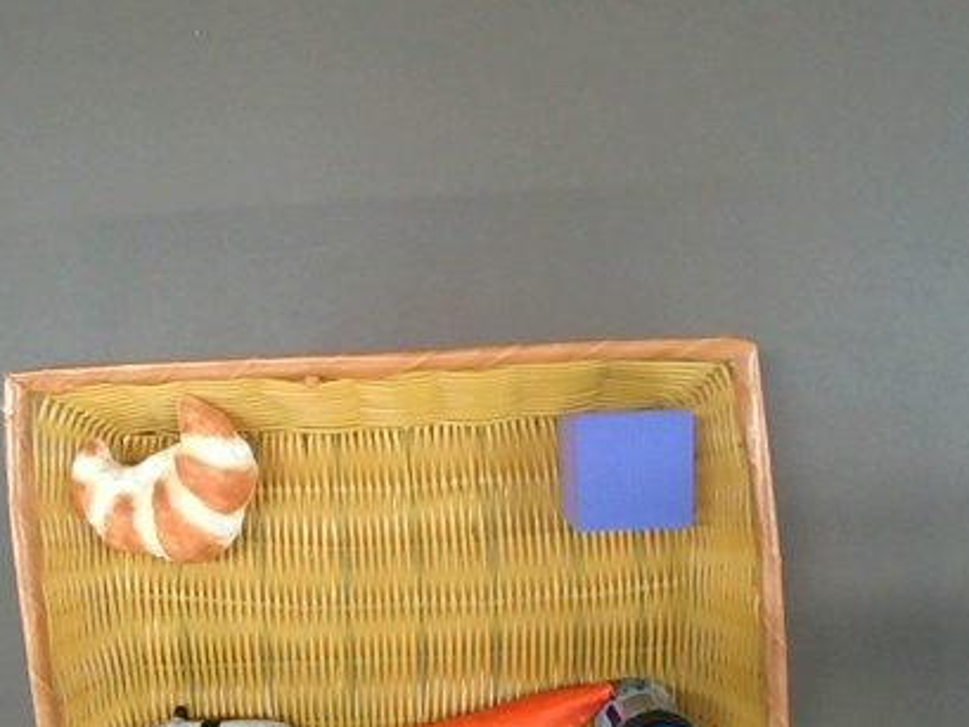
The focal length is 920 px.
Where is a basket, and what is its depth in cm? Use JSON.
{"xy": [406, 581], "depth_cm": 53.9}
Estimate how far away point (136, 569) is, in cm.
53.6
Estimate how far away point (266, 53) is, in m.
0.53
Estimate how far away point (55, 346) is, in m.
0.54
